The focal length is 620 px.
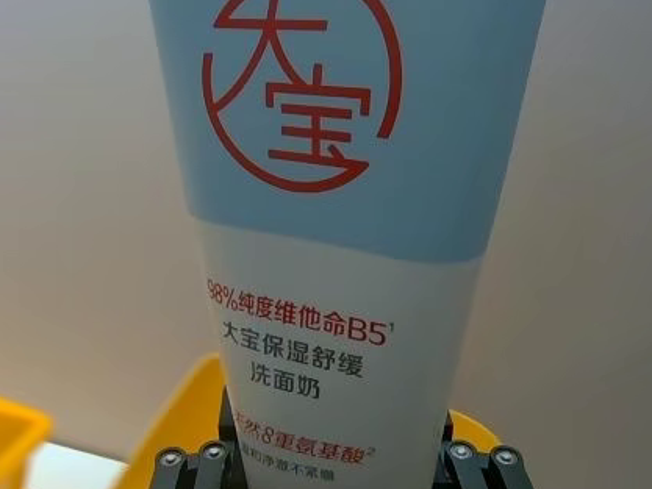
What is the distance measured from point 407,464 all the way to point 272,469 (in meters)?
0.030

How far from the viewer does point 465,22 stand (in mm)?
92

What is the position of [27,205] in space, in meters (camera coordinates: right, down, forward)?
(-0.210, -0.027, 0.424)

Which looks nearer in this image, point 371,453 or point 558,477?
point 371,453

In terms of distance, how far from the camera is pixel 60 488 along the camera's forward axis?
0.408 m

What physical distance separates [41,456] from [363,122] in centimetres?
43.9

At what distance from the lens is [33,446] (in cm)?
33.1

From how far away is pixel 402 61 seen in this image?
9.4cm

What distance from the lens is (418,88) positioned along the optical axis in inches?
3.76

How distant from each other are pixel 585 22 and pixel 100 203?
338 millimetres

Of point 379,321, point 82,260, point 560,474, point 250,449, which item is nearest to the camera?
point 379,321

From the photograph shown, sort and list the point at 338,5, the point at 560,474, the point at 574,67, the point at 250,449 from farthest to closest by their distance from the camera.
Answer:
the point at 560,474 > the point at 574,67 > the point at 250,449 > the point at 338,5

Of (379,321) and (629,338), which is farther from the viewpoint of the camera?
(629,338)

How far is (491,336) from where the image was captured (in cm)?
43.9

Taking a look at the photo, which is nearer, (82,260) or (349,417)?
(349,417)

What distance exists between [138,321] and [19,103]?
169 millimetres

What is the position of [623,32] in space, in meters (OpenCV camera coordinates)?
(0.186, -0.133, 0.401)

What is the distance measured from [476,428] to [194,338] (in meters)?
0.207

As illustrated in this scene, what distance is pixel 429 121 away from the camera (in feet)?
0.320

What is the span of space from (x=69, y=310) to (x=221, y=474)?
340 millimetres

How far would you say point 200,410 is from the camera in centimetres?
39.1

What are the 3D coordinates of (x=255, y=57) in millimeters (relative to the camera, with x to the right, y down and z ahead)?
(-11, -29, 97)

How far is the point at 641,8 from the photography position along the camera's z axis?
398 mm
